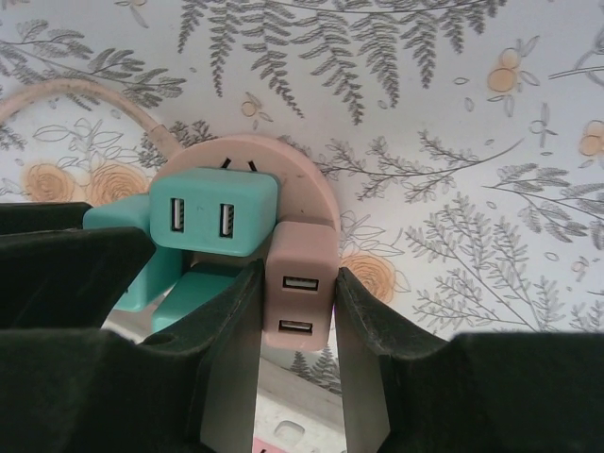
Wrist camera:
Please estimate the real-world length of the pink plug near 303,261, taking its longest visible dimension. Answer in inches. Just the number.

1.9

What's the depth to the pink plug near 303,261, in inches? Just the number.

5.0

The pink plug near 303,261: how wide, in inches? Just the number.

1.0

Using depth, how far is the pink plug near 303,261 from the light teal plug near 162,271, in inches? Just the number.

2.6

